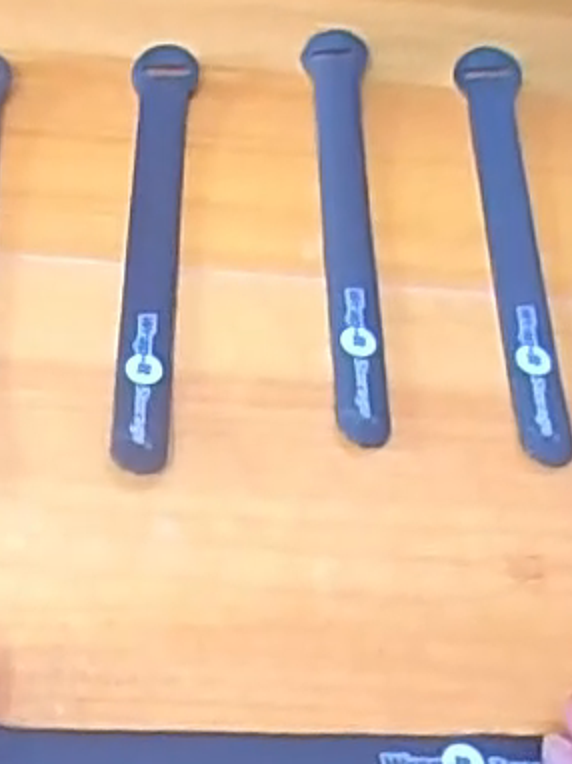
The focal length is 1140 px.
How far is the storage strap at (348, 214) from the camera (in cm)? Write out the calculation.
Opposite edges: (333, 28), (356, 446)
Actual span ~ 16.1 cm
Apparent span = sqrt((356 - 333)**2 + (446 - 28)**2) = 419 px
Depth = focal length * actual span / apparent span = 1140 * 16.1 / 419 = 43.8 cm
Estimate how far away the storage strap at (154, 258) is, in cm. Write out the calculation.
Opposite edges: (168, 45), (141, 474)
Actual span ~ 16.2 cm
Apparent span = sqrt((168 - 141)**2 + (474 - 45)**2) = 430 px
Depth = focal length * actual span / apparent span = 1140 * 16.2 / 430 = 42.9 cm
